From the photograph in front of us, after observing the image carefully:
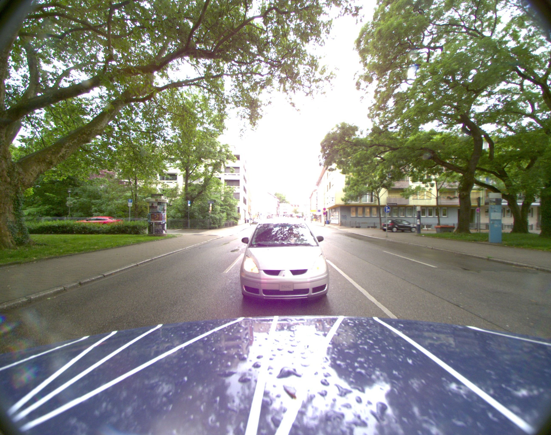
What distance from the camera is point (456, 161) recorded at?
62.2 feet

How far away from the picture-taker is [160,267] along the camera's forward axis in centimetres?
684

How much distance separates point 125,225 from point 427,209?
1751 inches

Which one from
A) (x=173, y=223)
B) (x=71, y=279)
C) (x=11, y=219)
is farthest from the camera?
(x=173, y=223)

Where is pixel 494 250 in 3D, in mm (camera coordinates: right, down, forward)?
(10755, 1511, 9529)

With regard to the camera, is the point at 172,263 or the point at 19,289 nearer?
the point at 19,289

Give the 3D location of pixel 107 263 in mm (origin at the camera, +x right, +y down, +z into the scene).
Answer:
(-6069, 1578, 6950)

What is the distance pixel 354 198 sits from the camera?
25493mm

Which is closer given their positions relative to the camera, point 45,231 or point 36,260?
point 36,260

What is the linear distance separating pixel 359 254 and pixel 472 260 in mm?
4450

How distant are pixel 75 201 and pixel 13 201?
21.1 m

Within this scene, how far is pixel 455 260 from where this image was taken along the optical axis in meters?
8.06

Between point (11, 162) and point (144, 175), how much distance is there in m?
12.6

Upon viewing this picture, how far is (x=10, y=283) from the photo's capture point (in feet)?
15.8

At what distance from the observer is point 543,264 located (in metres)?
6.72

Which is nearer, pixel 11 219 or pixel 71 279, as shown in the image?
pixel 71 279

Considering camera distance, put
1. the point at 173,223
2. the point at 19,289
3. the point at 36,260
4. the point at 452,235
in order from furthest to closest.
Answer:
the point at 173,223
the point at 452,235
the point at 36,260
the point at 19,289

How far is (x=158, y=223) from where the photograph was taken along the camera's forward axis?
45.9 ft

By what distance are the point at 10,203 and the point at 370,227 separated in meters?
31.4

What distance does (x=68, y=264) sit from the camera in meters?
6.61

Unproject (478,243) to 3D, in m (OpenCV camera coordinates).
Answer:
(12.04, 1.39, 11.55)

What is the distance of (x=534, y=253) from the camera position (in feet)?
27.9

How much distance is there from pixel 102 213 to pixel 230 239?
2382 centimetres
